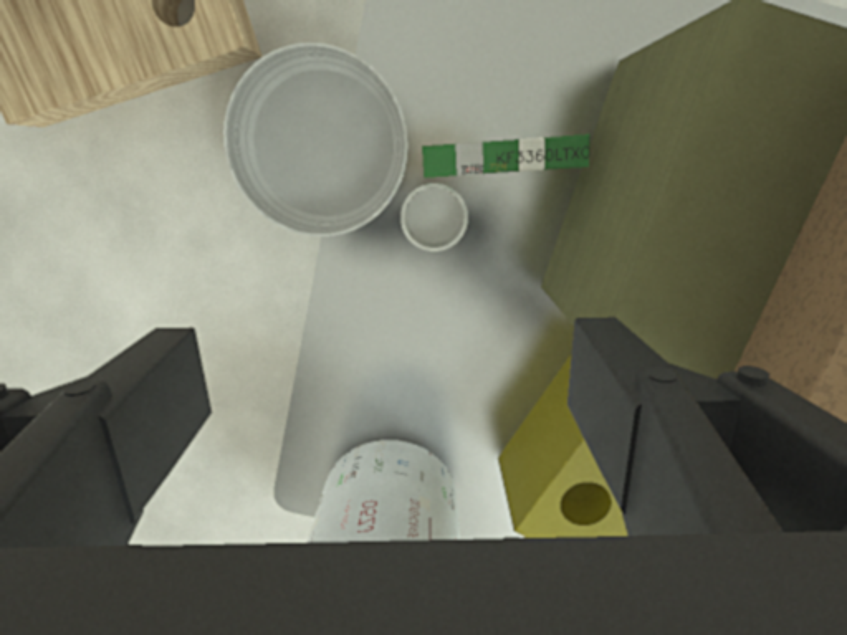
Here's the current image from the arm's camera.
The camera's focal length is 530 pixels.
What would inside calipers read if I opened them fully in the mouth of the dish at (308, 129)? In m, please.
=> 0.077 meters
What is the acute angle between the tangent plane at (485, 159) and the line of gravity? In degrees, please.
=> 90°
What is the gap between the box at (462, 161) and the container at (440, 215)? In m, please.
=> 0.003 meters
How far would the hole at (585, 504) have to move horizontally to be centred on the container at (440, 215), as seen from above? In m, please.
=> 0.135 meters
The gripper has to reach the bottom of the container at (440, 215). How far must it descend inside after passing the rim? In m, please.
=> 0.010 meters
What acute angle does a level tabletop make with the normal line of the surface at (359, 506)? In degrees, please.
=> 0°
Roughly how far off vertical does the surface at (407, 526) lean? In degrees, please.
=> 0°
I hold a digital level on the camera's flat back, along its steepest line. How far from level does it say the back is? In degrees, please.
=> 17°
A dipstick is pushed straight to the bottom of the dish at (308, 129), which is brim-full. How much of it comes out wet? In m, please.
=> 0.018 meters
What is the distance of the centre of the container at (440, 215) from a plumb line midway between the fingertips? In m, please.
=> 0.025 meters
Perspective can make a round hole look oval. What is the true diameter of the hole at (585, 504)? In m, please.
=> 0.023 meters
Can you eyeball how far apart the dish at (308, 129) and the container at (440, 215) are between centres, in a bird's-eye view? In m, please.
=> 0.060 meters
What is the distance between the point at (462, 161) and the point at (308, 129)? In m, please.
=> 0.078 meters
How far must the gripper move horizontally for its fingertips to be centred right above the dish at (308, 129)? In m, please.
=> 0.066 meters
